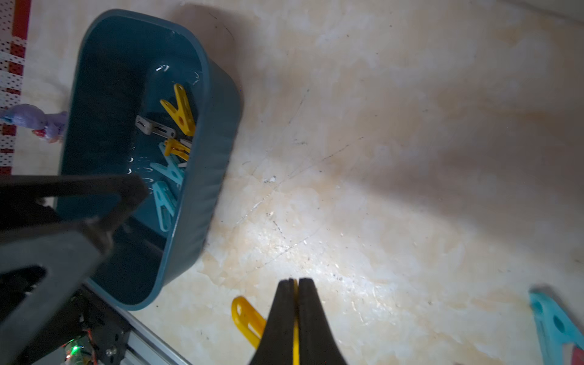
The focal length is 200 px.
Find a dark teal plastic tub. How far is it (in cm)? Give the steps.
Location: (140, 53)
Endpoints: (65, 143), (220, 184)
Apparent size = √((220 − 65)² + (184 − 143)²) = 160 px
True size ≈ 16.6 cm
Depth = focal length × true size ÷ apparent size = 200 × 16.6 ÷ 160 = 20.8 cm
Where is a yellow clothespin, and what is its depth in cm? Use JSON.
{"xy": [183, 118], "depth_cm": 22.3}
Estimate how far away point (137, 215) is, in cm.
26.9
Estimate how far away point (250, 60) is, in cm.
21.5
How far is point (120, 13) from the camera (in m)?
0.179
